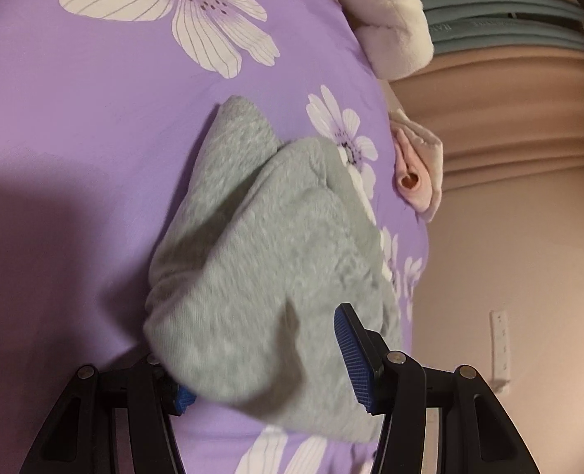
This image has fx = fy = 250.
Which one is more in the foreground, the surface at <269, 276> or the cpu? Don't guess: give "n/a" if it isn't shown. n/a
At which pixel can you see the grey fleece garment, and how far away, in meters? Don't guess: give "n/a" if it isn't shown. <256, 258>, 0.11 m
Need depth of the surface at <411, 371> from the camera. ~0.07 m
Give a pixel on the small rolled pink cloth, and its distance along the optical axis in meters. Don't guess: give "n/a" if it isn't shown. <415, 171>, 0.54 m
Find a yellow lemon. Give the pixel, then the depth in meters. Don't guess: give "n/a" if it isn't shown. n/a
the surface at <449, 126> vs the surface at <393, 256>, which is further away the surface at <449, 126>
